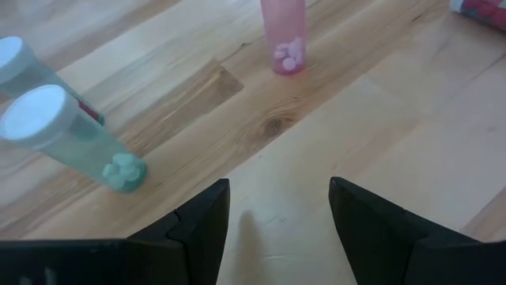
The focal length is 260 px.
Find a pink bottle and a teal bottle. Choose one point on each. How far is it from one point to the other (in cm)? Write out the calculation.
Pink bottle: pixel (284, 36), depth ≈ 14.2 cm
Teal bottle: pixel (75, 138), depth ≈ 10.4 cm
Offset in the image plane ≈ 10.7 cm
Depth offset = 14.2 - 10.4 = 3.8 cm
Total distance = √(offset in the image plane² + depth offset²) = √(10.7² + 3.8²) = 11.4 cm
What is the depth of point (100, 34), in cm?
23.2
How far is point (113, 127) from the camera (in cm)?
17.1
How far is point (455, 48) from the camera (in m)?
0.155
